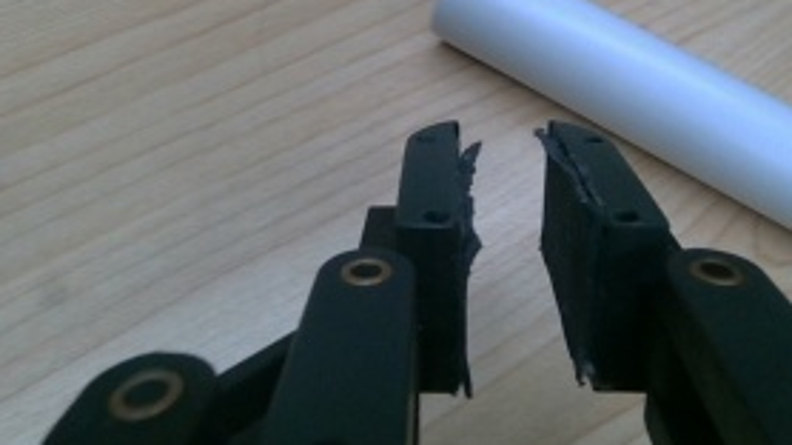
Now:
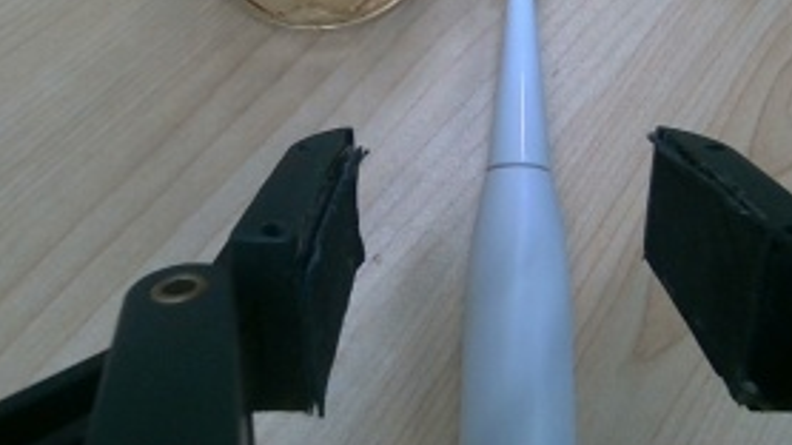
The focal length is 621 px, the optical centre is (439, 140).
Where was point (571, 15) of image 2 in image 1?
out of view
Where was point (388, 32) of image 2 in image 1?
out of view
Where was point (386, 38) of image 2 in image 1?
out of view
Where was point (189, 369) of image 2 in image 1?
on the gripper
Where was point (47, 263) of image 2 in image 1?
out of view
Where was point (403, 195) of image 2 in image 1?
out of view
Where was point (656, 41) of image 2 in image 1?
out of view
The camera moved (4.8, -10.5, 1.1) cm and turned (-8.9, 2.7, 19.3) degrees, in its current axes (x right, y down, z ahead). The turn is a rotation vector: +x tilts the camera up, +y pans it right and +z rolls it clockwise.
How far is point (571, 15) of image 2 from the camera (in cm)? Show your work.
Same point in image 1: out of view, so can't triangulate
Depth ≈ 17.9 cm
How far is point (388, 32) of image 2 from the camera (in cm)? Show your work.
Same point in image 1: out of view, so can't triangulate
Depth ≈ 17.8 cm
